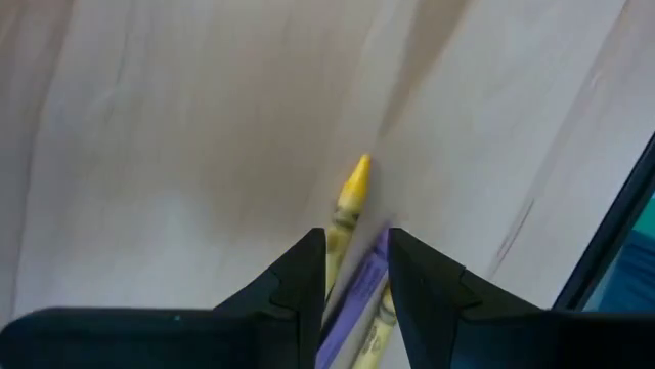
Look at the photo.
The vertical direction in the image that takes the gripper toward the purple crayon at [374, 265] is down.
Vertical direction in the photo, the yellow crayon at [355, 186] to the purple crayon at [374, 265]: down.
